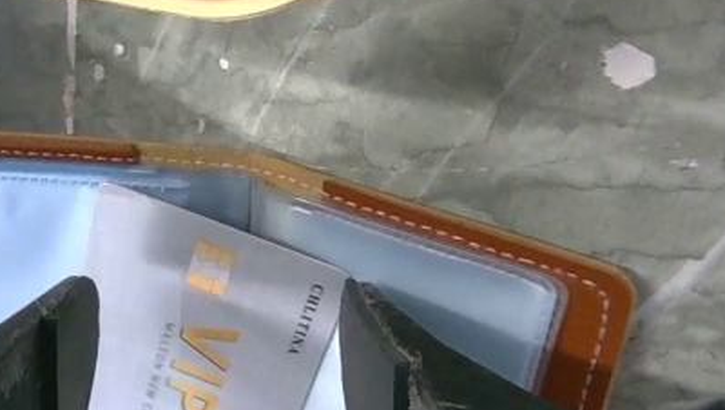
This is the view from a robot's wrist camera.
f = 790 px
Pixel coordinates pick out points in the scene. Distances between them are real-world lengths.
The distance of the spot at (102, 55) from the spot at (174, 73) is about 0.02 metres.
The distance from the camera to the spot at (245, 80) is 0.16 metres.
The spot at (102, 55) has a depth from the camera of 0.17 metres.
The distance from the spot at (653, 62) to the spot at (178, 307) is 0.10 metres.
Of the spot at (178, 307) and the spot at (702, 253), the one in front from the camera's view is the spot at (702, 253).
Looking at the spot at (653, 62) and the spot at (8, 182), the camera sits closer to the spot at (653, 62).
